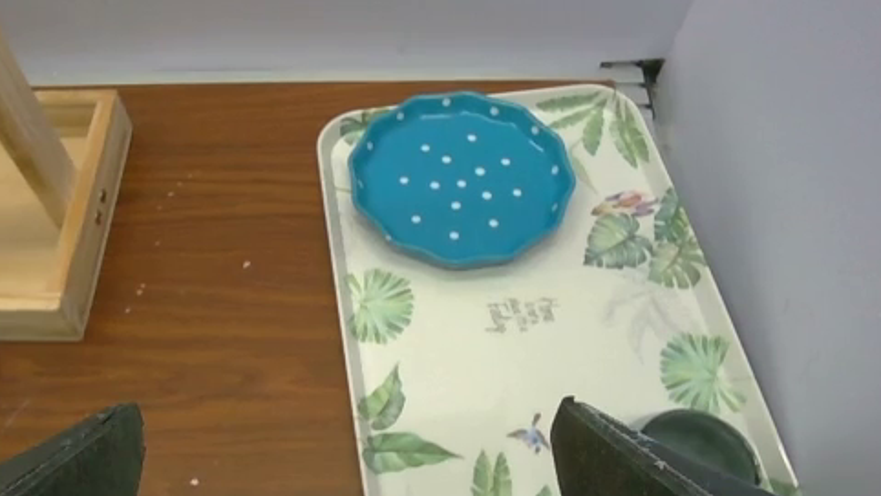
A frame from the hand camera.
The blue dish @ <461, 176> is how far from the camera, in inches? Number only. 25.5
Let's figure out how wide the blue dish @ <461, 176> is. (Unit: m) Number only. 0.194
